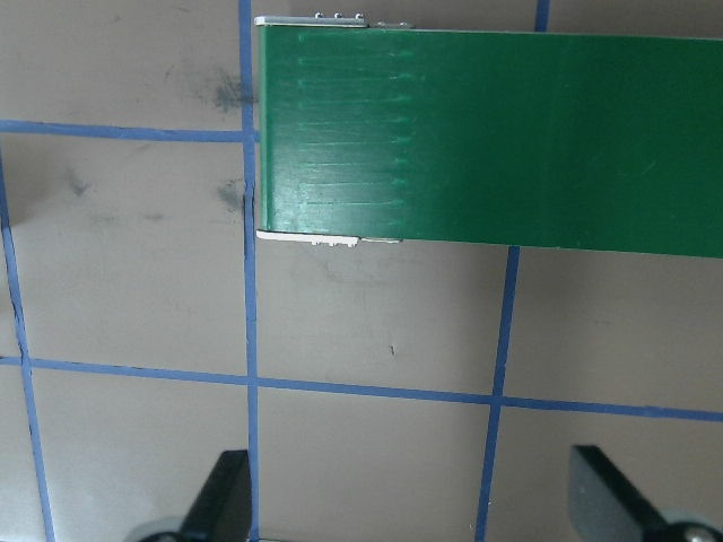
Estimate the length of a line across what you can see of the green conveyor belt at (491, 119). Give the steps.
Actual size ≈ 14.8 cm
Opposite edges: (487, 241), (495, 33)
Apparent size = √((495 − 487)² + (241 − 33)²) = 208 px
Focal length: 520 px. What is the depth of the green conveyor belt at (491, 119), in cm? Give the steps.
Distance from the camera = focal length × actual size / apparent size = 520 × 14.8 / 208 = 37.0 cm
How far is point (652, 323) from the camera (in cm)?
47.4
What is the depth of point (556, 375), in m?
0.495
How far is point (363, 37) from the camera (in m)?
0.371
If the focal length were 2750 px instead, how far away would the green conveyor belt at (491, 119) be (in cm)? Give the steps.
Distance from the camera = focal length × actual size / apparent size = 2750 × 14.8 / 208 = 195.7 cm
